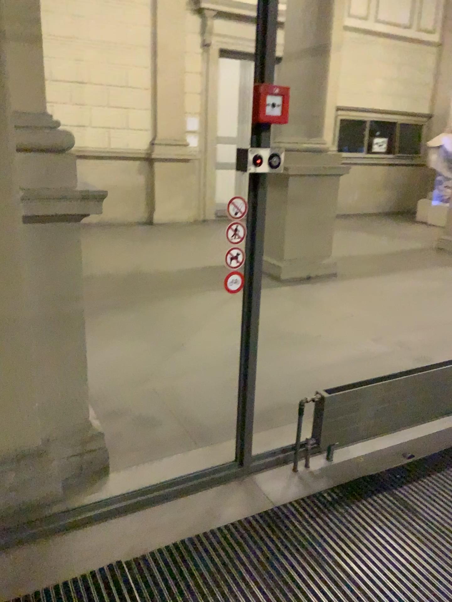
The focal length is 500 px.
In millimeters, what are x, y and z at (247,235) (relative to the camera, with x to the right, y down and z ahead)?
(92, -246, 2076)

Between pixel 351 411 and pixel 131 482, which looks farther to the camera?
pixel 351 411

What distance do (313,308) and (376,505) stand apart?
2828 millimetres

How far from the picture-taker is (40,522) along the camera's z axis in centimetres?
201

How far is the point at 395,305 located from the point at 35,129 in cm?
400

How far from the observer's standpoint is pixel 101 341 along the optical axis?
3.90 meters

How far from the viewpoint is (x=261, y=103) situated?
189cm

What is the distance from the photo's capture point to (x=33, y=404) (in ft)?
6.97

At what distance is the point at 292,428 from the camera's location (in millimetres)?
2818

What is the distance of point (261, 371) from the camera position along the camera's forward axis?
3.44 m

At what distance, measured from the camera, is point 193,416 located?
9.57 ft

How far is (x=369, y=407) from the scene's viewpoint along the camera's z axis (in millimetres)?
2543

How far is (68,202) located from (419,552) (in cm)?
195

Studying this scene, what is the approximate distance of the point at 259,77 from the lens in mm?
1877

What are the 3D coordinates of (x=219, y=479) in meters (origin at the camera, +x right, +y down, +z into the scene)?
(-0.03, 0.86, 2.32)

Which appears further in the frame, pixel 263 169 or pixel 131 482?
pixel 131 482

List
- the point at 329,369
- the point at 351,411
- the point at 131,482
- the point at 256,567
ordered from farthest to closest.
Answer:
the point at 329,369 → the point at 351,411 → the point at 131,482 → the point at 256,567

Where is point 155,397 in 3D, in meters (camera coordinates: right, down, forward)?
(-0.43, 0.64, 3.11)

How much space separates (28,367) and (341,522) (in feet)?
4.80

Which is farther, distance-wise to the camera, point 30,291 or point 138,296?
point 138,296

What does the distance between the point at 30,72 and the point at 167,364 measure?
216cm

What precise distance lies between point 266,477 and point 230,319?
2208 millimetres

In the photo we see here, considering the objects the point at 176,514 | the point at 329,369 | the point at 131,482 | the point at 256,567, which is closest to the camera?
the point at 256,567
